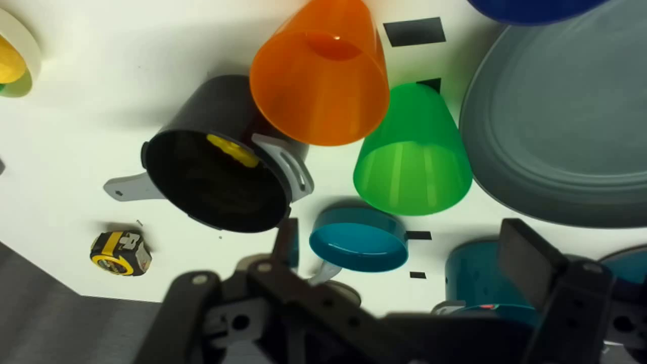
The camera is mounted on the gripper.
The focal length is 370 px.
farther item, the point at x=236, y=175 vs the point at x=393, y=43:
The point at x=236, y=175
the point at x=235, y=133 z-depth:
24.5 centimeters
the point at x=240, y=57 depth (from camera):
29.2 centimeters
